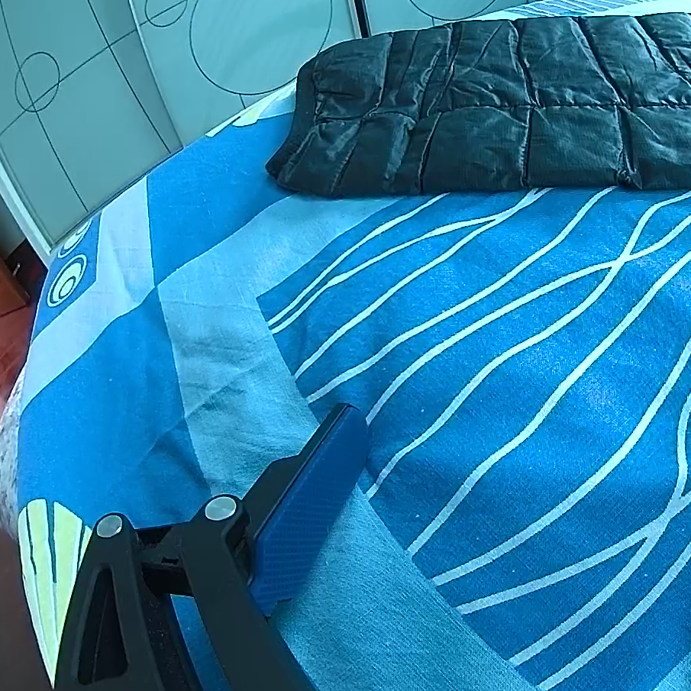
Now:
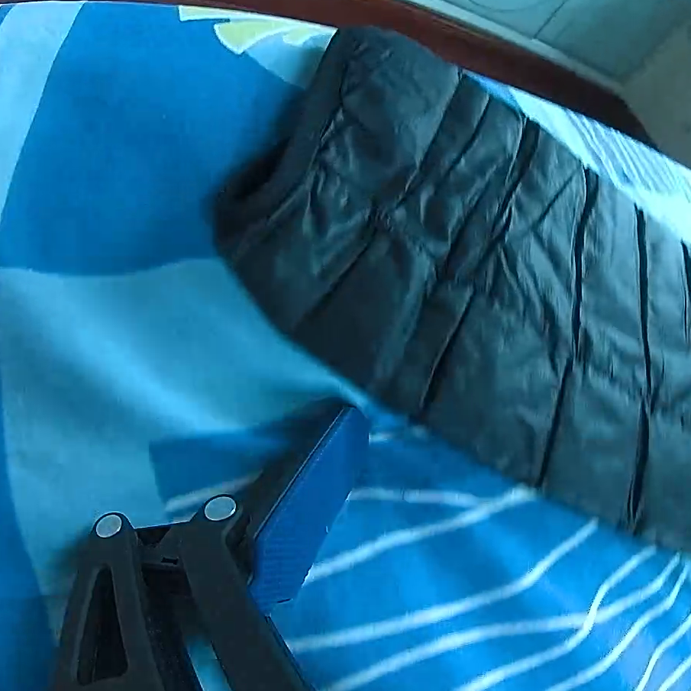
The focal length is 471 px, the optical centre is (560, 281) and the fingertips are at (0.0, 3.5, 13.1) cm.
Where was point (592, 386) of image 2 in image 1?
[560, 114]
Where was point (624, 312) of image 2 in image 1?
[578, 69]
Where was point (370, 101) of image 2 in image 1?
[333, 78]
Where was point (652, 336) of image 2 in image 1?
[614, 70]
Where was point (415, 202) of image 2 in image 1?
[387, 100]
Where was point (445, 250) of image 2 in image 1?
[415, 107]
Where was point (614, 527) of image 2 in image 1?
[625, 189]
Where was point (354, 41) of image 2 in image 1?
[312, 65]
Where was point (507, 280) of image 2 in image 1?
[462, 95]
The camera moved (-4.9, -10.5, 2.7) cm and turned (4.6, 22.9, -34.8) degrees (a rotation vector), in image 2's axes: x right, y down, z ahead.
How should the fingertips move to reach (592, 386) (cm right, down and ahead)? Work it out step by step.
Match in image 1: (560, 114)
Lens distortion: small
Without the rotation = (560, 114) rotated by (-4.6, -22.9, 34.8) degrees = (466, 122)
Shift in y = 122 − 386 = -264 px
Pixels from centre = 122 − 281 = -159 px
Depth = (focal length × move down − pixels from centre × move ahead) ÷ shift = (471 × (-10.5) − (-159) × 2.7) ÷ (-264) = (-4945.5 − (-429.3)) ÷ (-264) = -4516.2 ÷ (-264) = 17.1 cm
Right of the camera = (x − centre x) × depth ÷ focal length = (592 − 560) × 17.1 ÷ 471 = 1.2 cm
Down from the camera = (y − centre y) × depth ÷ focal length = (386 − 281) × 17.1 ÷ 471 = 3.8 cm
Offset = (right, down, depth) − fingertips = (1.2, 3.8, 17.1) − (0.0, 3.5, 13.1) = (1.2, 0.3, 4.0) cm
Is that point where the fingertips would close? no
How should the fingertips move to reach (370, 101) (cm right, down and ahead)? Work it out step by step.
Match in image 1: (333, 78)
Lens distortion: too large to triangulate
Estimated depth ≈ 15.3 cm
Right of the camera ≈ -6.9 cm
Down from the camera ≈ -6.6 cm
Offset = (right, down, depth) − fingertips = (-6.9, -6.6, 15.3) − (0.0, 3.5, 13.1) = (-6.9, -10.1, 2.2) cm
Is that point where the fingertips would close? no
